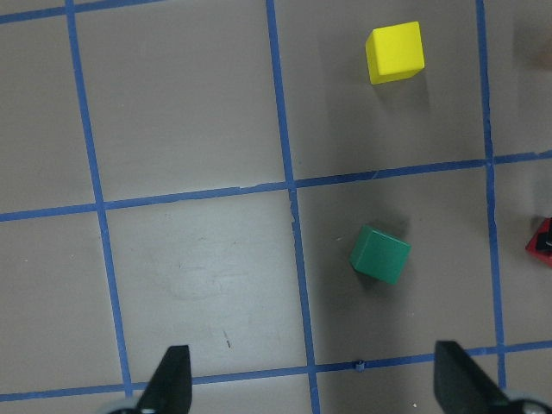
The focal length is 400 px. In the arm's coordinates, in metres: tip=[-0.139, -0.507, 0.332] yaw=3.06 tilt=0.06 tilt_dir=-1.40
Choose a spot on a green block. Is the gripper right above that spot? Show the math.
Green block: pixel (378, 256)
Going straight down, the gripper lands at: (295, 240)
Offset right in the picture ≈ 0.093 m
Offset up in the picture ≈ -0.013 m
Picture right, in the arm's axes = (cos(yaw), sin(yaw)) = (cos(3.06), sin(3.06)) = (-0.997, 0.082)
Picture up, in the arm's axes = (-sin(yaw), cos(yaw)) = (-0.082, -0.997)
Move = offset right × picture right + offset up × picture up = 0.093 × (-0.997, 0.082) + (-0.013) × (-0.082, -0.997) = (-0.092, 0.021) m
Target = tip + move = (-0.139, -0.507) + (-0.092, 0.021) = (-0.231, -0.486) m
Distance to move = √((-0.092)² + 0.021²) = 0.094 m
Lined up (within 0.02 m)? 0.094 ≥ 0.02, so no
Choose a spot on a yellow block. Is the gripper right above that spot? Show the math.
Yellow block: pixel (393, 47)
Going straight down, the gripper lands at: (295, 240)
Offset right in the picture ≈ 0.109 m
Offset up in the picture ≈ 0.216 m
Picture right, in the arm's axes = (cos(yaw), sin(yaw)) = (cos(3.06), sin(3.06)) = (-0.997, 0.082)
Picture up, in the arm's axes = (-sin(yaw), cos(yaw)) = (-0.082, -0.997)
Move = offset right × picture right + offset up × picture up = 0.109 × (-0.997, 0.082) + 0.216 × (-0.082, -0.997) = (-0.126, -0.206) m
Target = tip + move = (-0.139, -0.507) + (-0.126, -0.206) = (-0.265, -0.713) m
Distance to move = √((-0.126)² + (-0.206)²) = 0.241 m
Lined up (within 0.02 m)? 0.241 ≥ 0.02, so no
